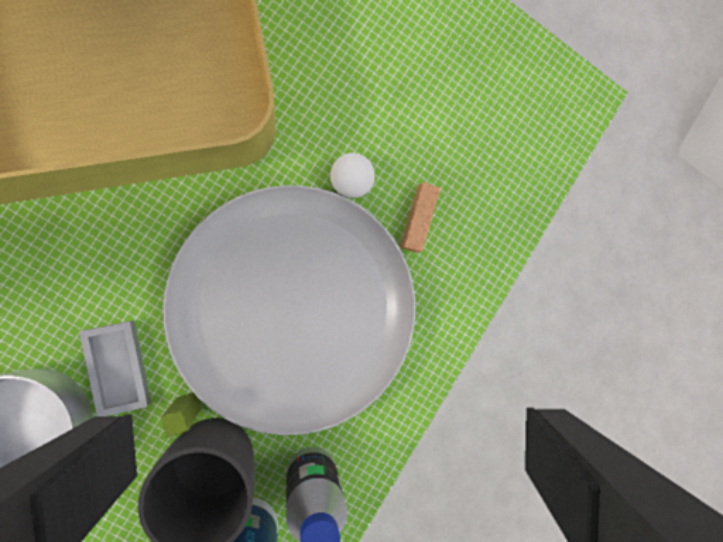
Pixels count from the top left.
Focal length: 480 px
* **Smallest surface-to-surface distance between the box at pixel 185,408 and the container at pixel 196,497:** 6 mm
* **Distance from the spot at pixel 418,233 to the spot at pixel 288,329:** 159 mm
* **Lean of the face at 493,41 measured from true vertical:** 90°
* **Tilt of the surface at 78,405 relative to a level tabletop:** 86°
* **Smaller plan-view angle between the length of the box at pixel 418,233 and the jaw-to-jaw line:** 72°
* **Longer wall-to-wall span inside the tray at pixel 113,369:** 68 mm
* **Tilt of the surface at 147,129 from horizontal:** 0°
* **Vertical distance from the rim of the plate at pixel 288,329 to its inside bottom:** 24 mm
